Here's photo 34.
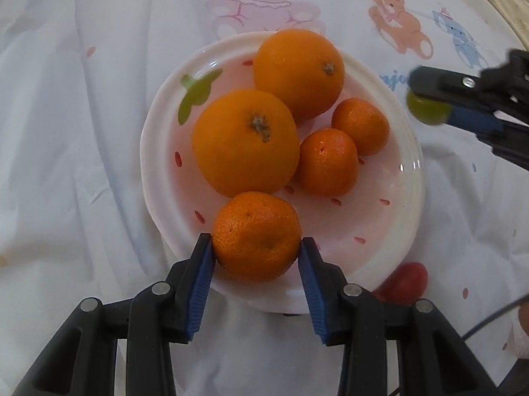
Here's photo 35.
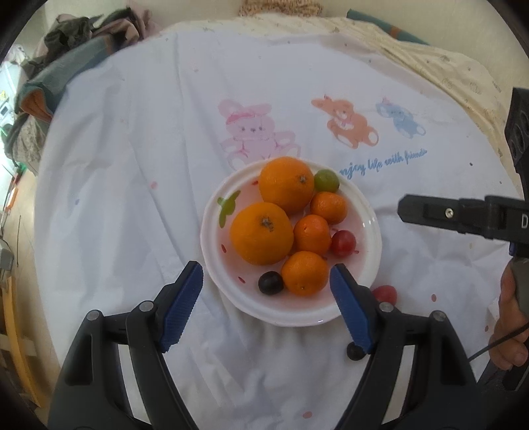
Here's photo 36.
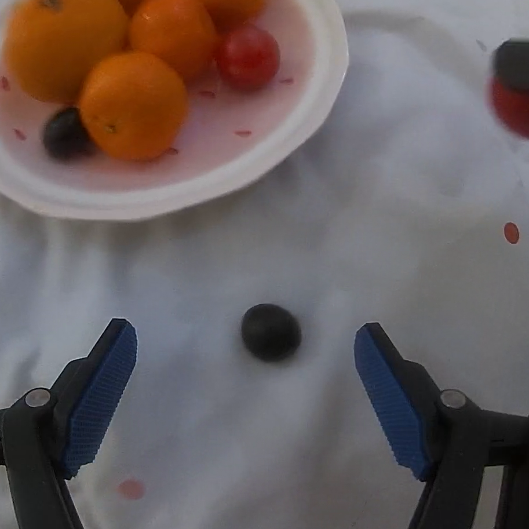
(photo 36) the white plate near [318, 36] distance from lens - 6.1 inches.
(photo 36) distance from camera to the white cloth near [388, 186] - 5.9 inches.
